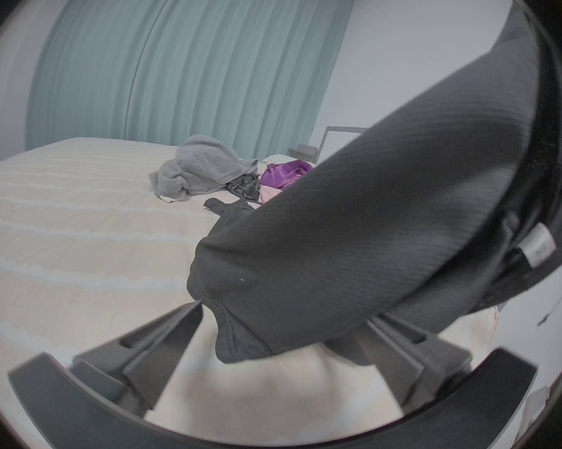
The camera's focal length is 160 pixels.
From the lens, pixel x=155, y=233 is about 188 millimetres away.
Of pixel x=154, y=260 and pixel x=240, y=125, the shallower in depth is pixel x=154, y=260.
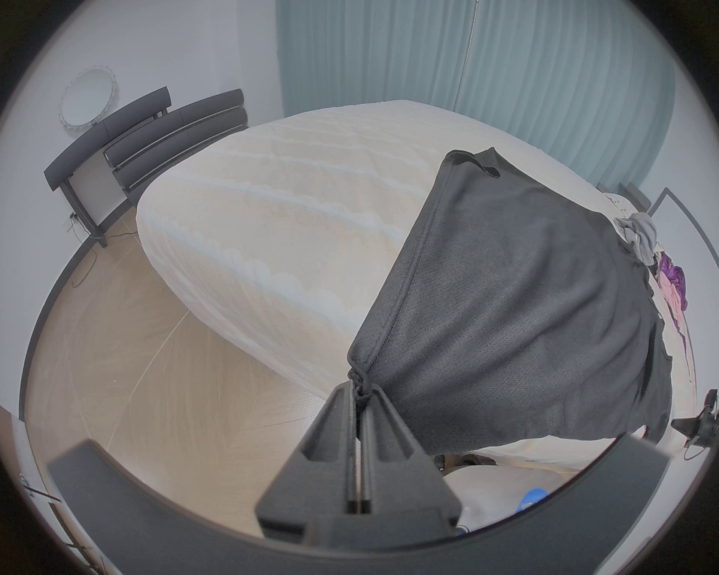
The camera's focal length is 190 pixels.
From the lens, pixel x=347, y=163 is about 208 millimetres away.
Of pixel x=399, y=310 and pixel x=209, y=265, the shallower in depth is pixel x=399, y=310.
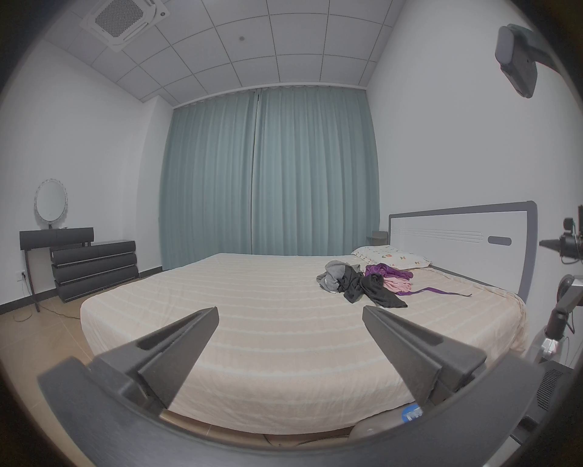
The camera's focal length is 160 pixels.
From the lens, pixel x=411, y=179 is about 1212 millimetres away.
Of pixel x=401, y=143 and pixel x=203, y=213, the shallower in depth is pixel x=401, y=143.
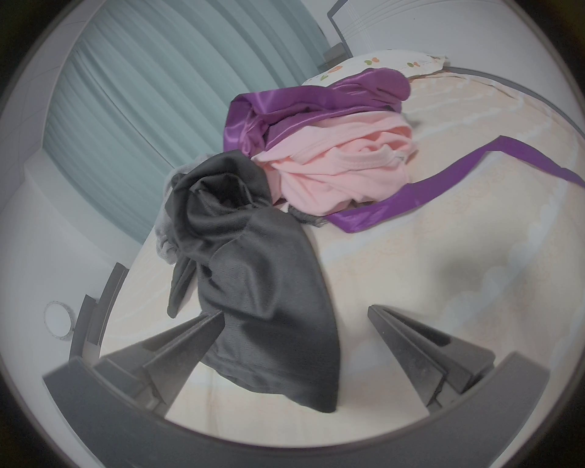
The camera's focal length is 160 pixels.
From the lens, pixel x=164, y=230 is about 258 millimetres away.
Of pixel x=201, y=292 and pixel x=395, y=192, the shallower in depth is pixel x=395, y=192.
